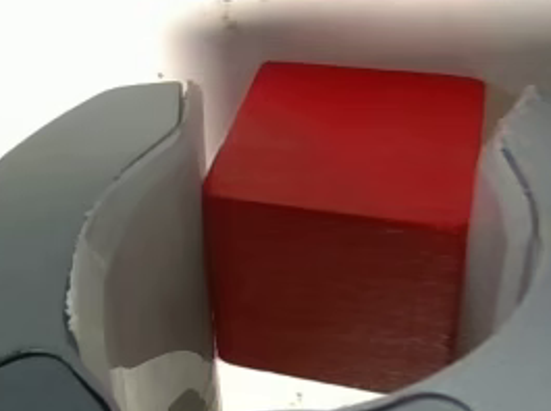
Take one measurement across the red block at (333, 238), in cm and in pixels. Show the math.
Physical span ≈ 5.3 cm
Edge pixels: (316, 378), (354, 69)
Span in pixels = √((354 − 316)² + (378 − 69)²) = 311 px
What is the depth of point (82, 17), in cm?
16.0
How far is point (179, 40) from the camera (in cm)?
15.6
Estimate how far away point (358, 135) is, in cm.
12.5
